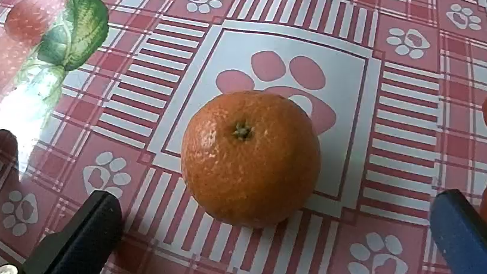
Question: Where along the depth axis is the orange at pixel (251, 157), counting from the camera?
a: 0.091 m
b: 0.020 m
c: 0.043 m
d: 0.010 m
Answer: a

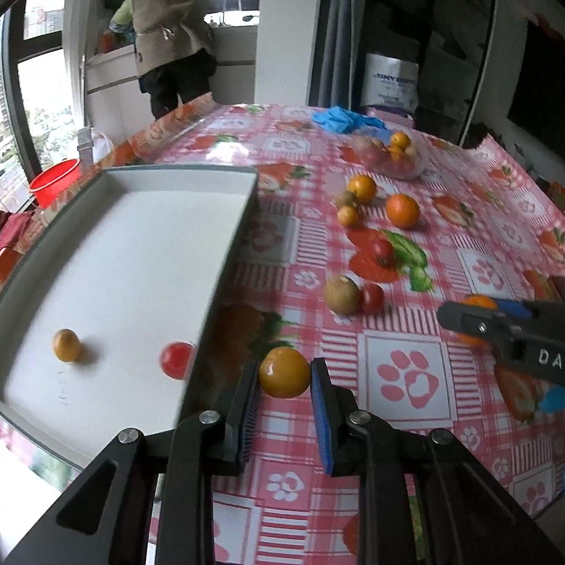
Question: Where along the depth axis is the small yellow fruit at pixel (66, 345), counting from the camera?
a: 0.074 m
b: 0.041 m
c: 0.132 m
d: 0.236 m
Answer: c

